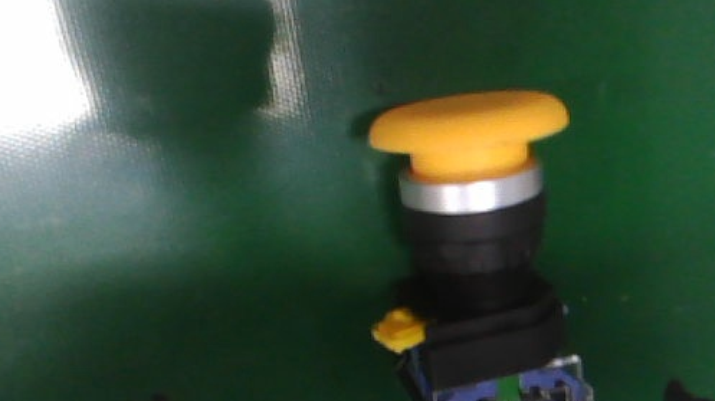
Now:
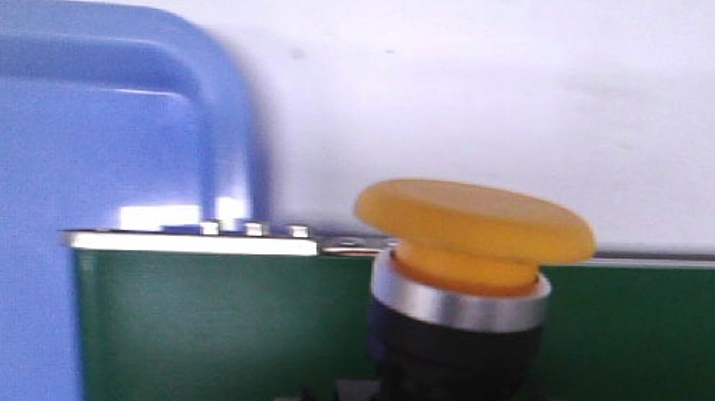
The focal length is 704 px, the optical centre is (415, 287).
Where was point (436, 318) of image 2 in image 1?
moved
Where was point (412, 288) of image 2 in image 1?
moved
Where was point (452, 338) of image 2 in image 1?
moved
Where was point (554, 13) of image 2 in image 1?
out of view
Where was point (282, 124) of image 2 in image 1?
out of view
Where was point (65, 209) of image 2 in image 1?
out of view
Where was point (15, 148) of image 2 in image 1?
out of view
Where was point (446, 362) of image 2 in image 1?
moved
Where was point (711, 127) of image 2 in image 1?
out of view
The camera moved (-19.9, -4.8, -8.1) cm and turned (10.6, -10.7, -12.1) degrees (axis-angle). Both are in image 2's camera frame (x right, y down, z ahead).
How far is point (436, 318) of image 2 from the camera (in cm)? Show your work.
Match in image 1: it moved, so can't triangulate
Estimated depth ~ 11.0 cm
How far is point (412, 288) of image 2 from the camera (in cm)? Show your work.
Match in image 1: it moved, so can't triangulate
Estimated depth ~ 11.1 cm
